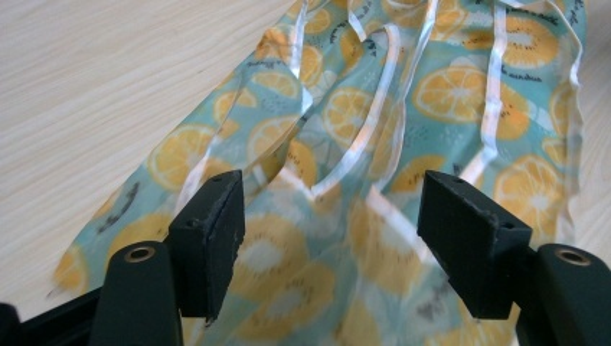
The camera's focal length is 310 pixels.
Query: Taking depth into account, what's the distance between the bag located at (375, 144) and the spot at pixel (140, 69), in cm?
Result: 19.8 centimeters.
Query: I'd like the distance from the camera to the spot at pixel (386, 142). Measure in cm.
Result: 18.6 centimeters.
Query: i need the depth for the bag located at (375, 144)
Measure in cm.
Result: 19.4 centimeters.
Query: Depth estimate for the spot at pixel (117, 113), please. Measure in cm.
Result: 23.3 centimeters.
